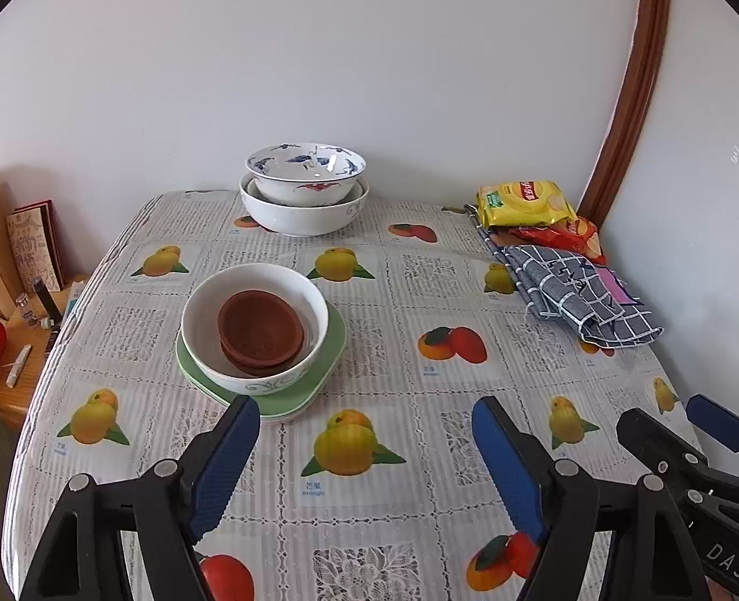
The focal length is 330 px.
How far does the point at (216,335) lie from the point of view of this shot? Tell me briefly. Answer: About 10.1 inches.
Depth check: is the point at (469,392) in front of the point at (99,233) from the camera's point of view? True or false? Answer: true
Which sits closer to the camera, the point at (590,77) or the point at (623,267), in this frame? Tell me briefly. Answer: The point at (590,77) is closer to the camera.
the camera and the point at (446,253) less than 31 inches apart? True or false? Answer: true
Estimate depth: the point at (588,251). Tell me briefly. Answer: Roughly 20.7 inches from the viewpoint.
